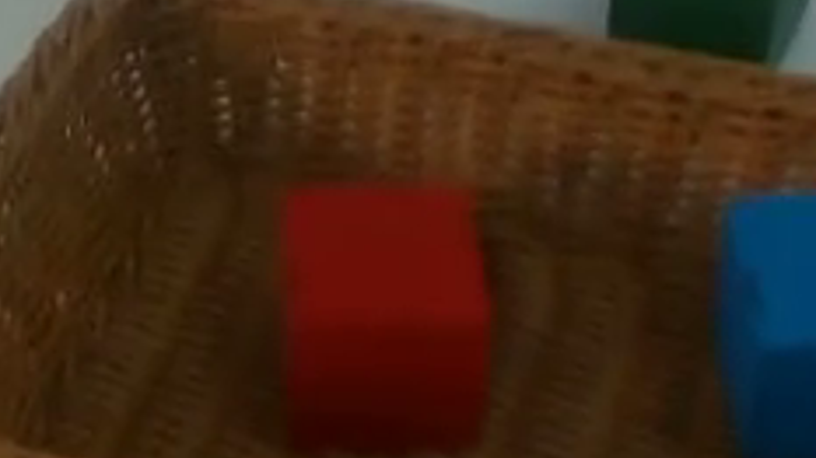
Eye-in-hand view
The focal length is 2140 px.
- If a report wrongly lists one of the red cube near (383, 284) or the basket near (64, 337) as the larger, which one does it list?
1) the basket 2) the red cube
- 2)
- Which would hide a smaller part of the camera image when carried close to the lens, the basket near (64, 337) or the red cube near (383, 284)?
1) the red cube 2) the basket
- 1)
